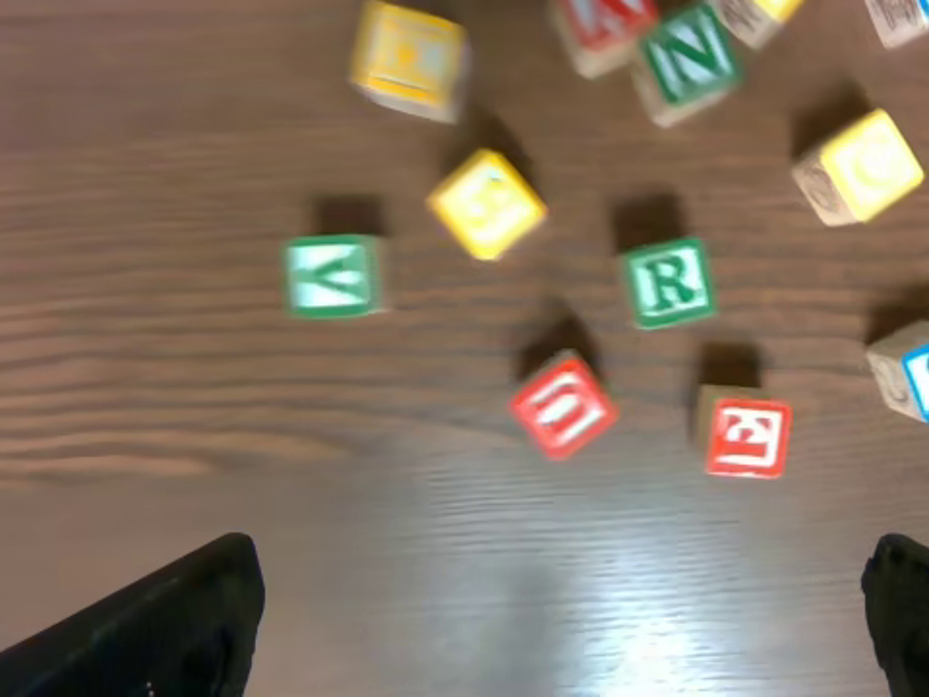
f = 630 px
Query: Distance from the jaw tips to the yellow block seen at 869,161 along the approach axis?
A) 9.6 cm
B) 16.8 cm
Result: B
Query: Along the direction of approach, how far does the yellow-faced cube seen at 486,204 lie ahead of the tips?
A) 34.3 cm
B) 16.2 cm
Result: B
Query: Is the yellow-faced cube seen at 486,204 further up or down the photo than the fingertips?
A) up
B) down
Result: A
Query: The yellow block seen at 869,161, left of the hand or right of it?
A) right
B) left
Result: A
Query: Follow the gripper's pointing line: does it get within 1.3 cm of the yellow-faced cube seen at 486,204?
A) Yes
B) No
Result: B
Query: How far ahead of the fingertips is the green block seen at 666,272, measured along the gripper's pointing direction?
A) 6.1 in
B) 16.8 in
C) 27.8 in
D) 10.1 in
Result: A
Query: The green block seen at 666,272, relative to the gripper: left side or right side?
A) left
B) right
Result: B
